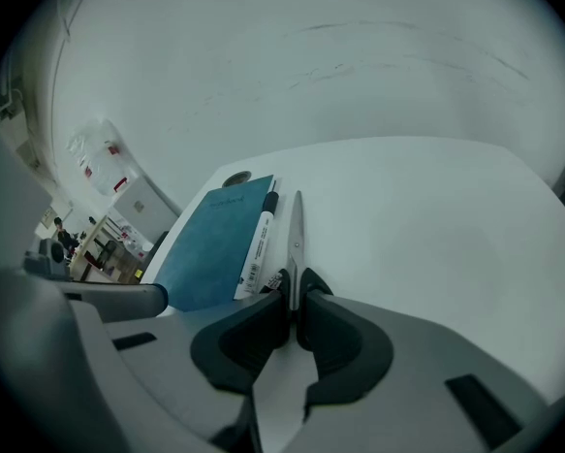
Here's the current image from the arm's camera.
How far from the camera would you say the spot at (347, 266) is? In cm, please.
About 12 cm.
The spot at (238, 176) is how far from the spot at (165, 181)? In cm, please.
About 81 cm.
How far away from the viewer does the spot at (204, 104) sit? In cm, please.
About 42 cm.
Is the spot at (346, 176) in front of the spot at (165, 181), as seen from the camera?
Yes.
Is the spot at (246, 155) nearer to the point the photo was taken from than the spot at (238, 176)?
No.
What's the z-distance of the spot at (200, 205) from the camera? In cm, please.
About 26 cm.
